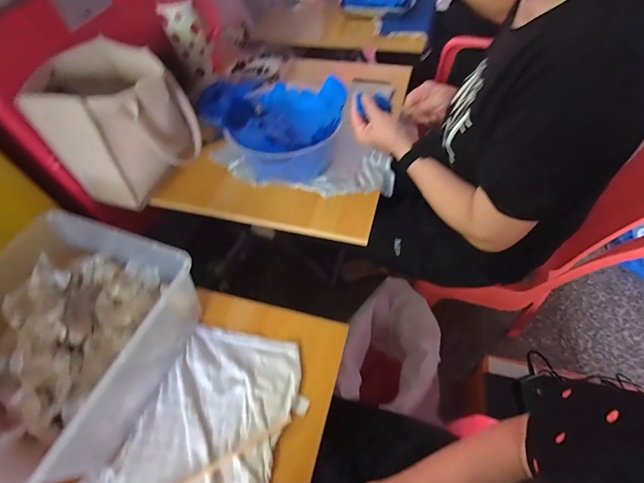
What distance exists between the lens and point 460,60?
3.641 feet

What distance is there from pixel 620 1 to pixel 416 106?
1.118ft

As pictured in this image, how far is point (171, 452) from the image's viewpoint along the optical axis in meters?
0.453

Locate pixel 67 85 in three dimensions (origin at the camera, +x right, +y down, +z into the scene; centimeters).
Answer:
(-45.4, -27.7, 58.9)

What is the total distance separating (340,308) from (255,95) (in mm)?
665

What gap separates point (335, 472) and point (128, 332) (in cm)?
36.5

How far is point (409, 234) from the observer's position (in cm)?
69.6

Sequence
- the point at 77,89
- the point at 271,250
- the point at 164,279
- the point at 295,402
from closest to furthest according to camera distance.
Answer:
the point at 295,402, the point at 164,279, the point at 77,89, the point at 271,250

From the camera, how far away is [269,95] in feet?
2.310

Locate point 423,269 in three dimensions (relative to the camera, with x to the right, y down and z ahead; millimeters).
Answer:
(213, 59, 694)

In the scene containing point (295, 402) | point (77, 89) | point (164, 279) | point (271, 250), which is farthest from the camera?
point (271, 250)

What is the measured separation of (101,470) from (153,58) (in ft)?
2.113

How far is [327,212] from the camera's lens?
656 millimetres

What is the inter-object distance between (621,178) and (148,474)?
3.370 feet

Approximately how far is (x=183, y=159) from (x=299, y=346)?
0.424 m

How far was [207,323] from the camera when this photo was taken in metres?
0.554

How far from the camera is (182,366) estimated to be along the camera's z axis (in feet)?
1.700

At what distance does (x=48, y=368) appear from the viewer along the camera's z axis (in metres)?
0.470

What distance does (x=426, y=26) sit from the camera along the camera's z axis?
1.254 m

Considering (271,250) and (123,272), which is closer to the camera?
(123,272)

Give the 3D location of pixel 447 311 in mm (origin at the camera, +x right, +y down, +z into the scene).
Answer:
(421, 233, 1109)

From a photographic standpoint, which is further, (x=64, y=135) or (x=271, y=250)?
(x=271, y=250)

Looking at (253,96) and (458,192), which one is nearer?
(458,192)
